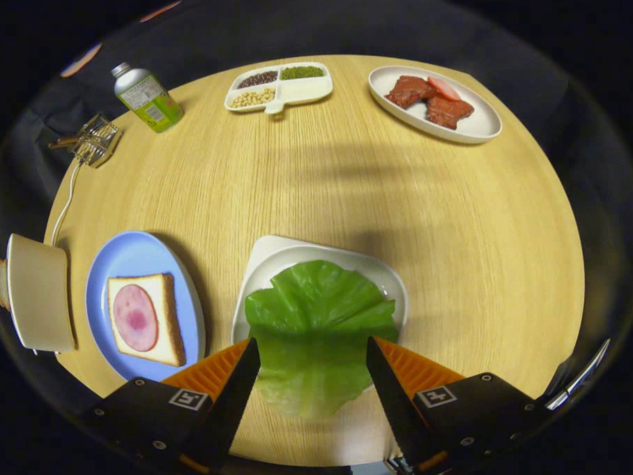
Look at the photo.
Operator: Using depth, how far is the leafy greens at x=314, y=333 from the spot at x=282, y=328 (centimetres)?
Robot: About 2.6 cm
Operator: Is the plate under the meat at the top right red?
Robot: No, the plate under the meat is white.
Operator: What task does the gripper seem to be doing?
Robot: Handling a lettuce leaf at a white dish
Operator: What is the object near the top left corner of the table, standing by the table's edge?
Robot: It is a can or bottle with a silver top and a green lower part.
